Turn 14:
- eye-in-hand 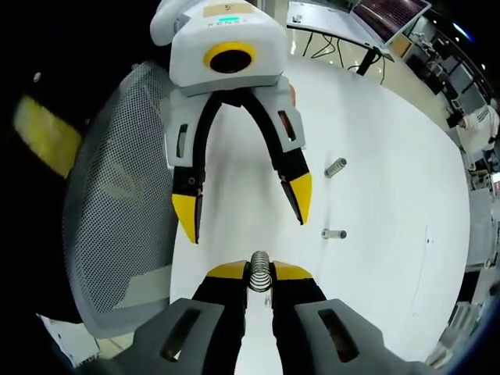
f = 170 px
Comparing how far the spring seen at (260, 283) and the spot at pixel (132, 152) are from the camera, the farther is the spot at pixel (132, 152).
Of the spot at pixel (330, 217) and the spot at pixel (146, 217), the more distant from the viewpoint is the spot at pixel (330, 217).
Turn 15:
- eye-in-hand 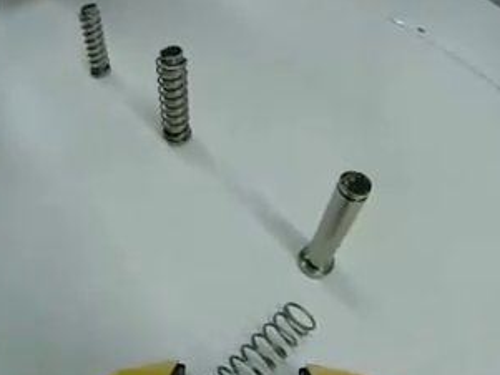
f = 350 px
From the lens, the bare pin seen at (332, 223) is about 5.2 inches away.
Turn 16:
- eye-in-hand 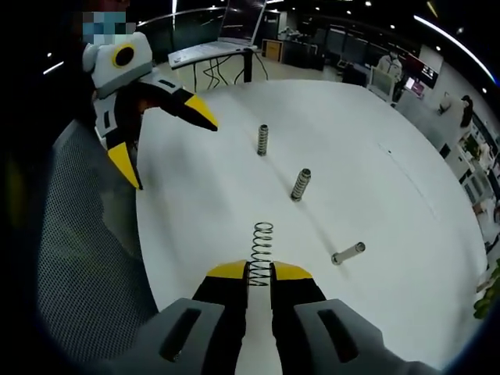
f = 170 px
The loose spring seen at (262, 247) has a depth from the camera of 7.8 inches.
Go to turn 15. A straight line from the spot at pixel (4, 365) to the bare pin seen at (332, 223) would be 6.1 inches long.
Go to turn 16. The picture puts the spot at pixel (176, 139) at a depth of 12.2 inches.
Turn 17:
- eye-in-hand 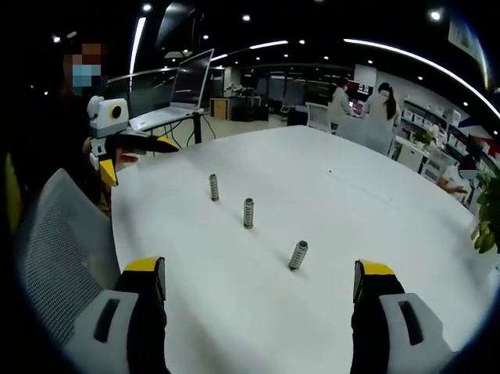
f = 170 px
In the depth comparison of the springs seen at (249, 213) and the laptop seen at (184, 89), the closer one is the springs.
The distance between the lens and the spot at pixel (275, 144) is 27.0 inches.
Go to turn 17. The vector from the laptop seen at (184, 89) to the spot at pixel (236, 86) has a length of 201.0 inches.
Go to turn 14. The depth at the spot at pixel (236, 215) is 10.0 inches.
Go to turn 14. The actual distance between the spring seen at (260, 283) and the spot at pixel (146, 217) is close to 8.6 inches.
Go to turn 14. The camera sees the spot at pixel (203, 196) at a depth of 10.3 inches.
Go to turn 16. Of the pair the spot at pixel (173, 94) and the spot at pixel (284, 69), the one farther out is the spot at pixel (284, 69).
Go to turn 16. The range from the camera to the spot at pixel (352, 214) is 9.1 inches.
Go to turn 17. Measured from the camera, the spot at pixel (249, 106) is 182.6 inches away.
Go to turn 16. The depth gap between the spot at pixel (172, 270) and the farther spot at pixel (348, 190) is 3.4 inches.
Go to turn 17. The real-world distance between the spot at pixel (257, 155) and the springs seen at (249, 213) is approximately 13.7 inches.
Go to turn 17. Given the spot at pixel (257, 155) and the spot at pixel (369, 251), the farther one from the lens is the spot at pixel (257, 155).
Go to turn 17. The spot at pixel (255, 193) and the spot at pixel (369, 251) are 10.9 inches apart.
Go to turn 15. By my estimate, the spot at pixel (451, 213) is 7.5 inches from the camera.
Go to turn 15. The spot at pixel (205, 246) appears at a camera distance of 6.4 inches.
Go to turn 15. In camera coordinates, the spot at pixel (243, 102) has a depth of 9.3 inches.
